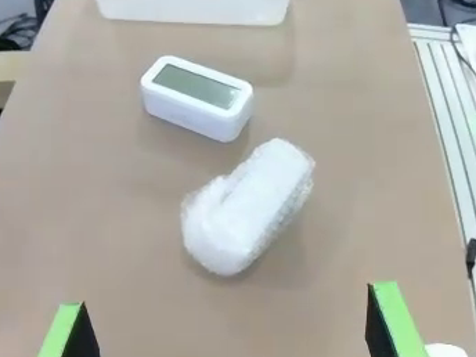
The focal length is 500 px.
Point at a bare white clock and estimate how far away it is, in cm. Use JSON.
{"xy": [197, 96], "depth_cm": 60.8}
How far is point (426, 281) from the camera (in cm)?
51.5
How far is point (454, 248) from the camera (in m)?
0.540
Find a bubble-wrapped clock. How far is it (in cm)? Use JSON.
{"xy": [248, 205], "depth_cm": 47.8}
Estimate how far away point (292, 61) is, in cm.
71.4
